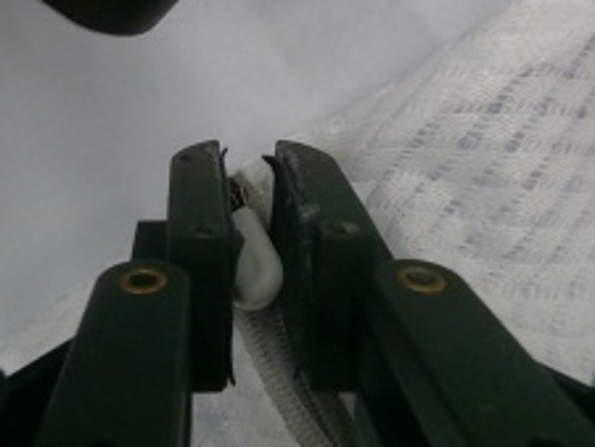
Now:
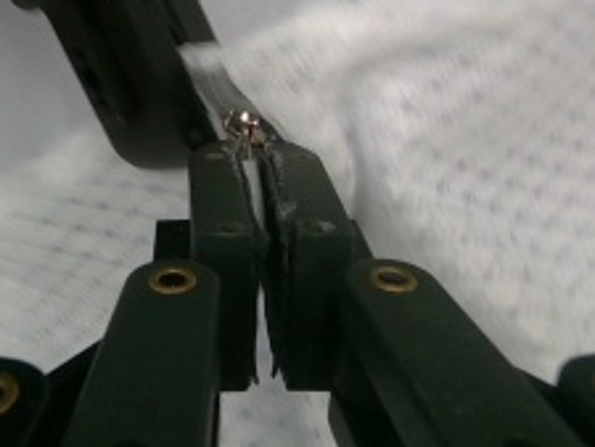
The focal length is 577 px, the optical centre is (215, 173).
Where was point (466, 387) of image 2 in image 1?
on the gripper
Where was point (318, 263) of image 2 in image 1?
on the gripper
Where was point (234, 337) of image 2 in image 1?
on the gripper
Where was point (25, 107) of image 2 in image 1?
out of view
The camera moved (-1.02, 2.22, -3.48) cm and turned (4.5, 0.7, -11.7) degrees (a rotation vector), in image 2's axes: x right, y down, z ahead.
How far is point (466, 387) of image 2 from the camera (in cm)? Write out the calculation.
In image 1: it moves with the camera, so can't triangulate
Depth ≈ 5.3 cm
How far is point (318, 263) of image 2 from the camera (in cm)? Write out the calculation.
In image 1: it moves with the camera, so can't triangulate
Depth ≈ 7.4 cm
